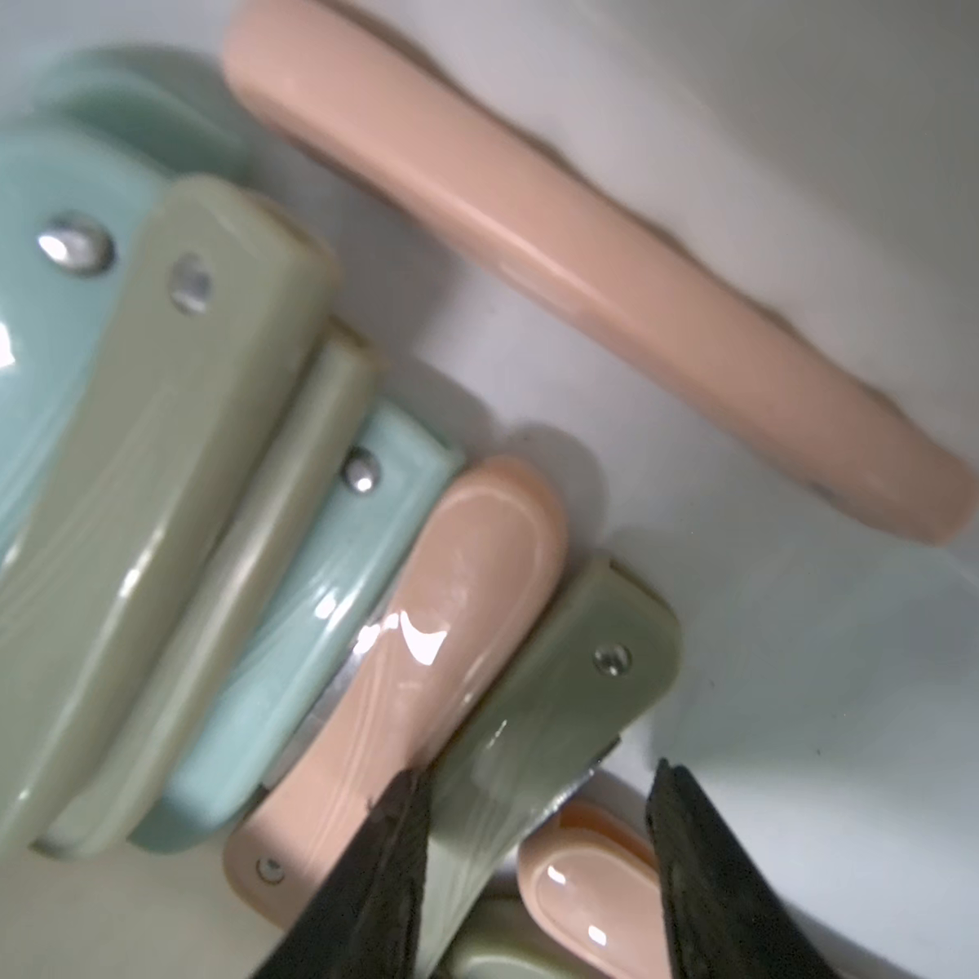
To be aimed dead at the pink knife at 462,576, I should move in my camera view up.
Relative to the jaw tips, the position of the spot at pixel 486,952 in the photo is lower.
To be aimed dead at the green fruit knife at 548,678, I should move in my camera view up.
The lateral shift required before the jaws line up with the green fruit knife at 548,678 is 0.3 centimetres right.
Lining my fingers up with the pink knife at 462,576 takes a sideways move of 1.1 centimetres left.
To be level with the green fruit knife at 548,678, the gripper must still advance 0.7 centimetres.
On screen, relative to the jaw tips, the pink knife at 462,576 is higher.
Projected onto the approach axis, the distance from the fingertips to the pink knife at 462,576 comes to 0.9 centimetres.
